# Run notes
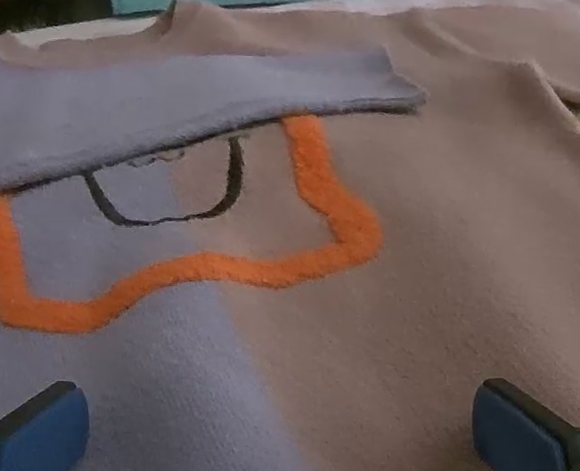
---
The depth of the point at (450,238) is 22cm.
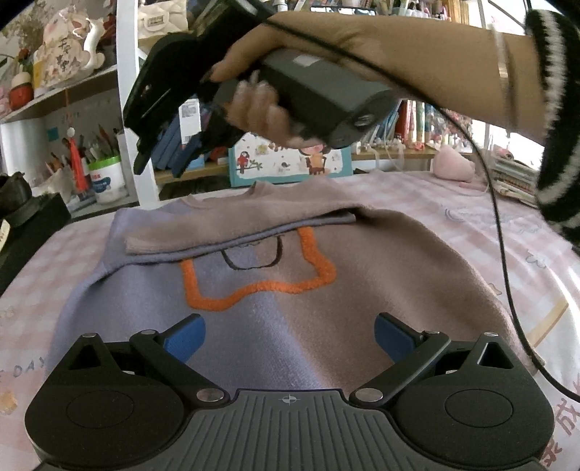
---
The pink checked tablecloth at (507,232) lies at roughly 30cm from the camera.
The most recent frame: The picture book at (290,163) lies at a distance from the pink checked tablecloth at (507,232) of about 40cm.
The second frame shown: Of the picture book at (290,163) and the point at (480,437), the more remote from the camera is the picture book at (290,163).
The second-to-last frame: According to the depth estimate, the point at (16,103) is 30cm from the camera.
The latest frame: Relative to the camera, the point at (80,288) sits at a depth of 21cm.
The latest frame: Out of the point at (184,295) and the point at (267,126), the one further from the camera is the point at (184,295).
